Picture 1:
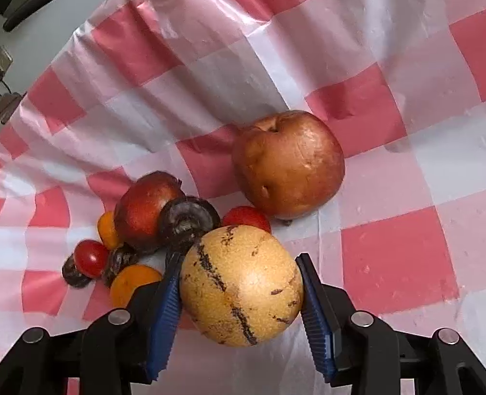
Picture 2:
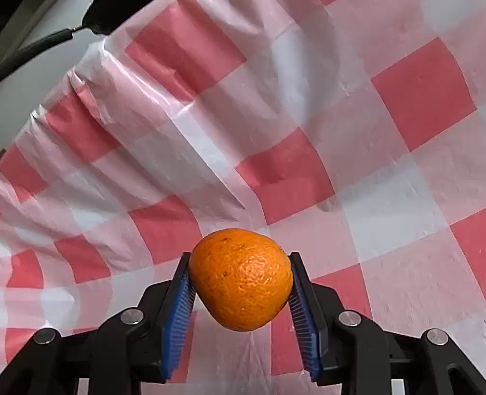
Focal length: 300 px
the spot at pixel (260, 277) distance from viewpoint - 9.9 cm
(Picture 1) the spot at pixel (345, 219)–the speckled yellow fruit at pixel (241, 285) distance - 9.3 cm
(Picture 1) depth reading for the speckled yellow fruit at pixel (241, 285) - 9.1 cm
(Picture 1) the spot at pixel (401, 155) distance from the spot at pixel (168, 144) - 16.8 cm
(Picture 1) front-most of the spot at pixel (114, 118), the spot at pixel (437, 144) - The spot at pixel (437, 144)
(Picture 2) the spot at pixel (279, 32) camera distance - 14.2 cm
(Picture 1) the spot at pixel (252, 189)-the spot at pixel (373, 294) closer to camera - The spot at pixel (373, 294)
